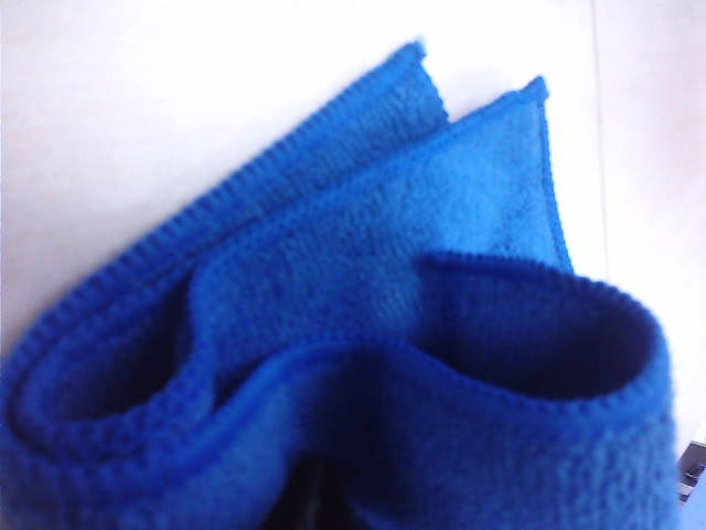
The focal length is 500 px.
Operator: Would you say the white table near (167, 99) lies more than 6 centimeters from where the camera is?
Robot: yes
Operator: If I'm looking through this camera, how far away is the point at (461, 84)?
Robot: around 12.7 centimeters
Operator: How far apart are the white table near (167, 99) and the point at (461, 84) in real space, point to point?
Robot: around 7.5 centimeters
Operator: I want to know how far the point at (156, 49) is from the camera.
Robot: around 7.9 centimeters
